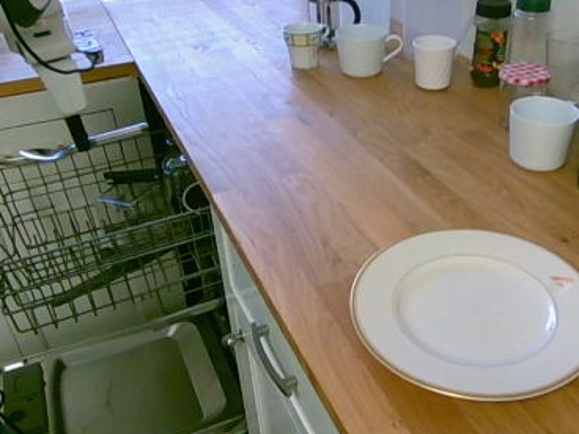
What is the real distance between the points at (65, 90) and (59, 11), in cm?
11.6
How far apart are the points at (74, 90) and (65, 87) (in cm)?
1.2
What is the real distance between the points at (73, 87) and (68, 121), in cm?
11.6
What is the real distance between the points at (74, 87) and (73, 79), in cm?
1.1
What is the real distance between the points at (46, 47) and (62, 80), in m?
0.05
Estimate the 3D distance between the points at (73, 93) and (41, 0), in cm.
12.8
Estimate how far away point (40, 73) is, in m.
0.82
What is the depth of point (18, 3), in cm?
73.3
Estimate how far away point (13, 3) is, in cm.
72.8
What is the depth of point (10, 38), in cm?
82.9
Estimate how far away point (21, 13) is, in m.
0.74
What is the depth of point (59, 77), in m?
0.83
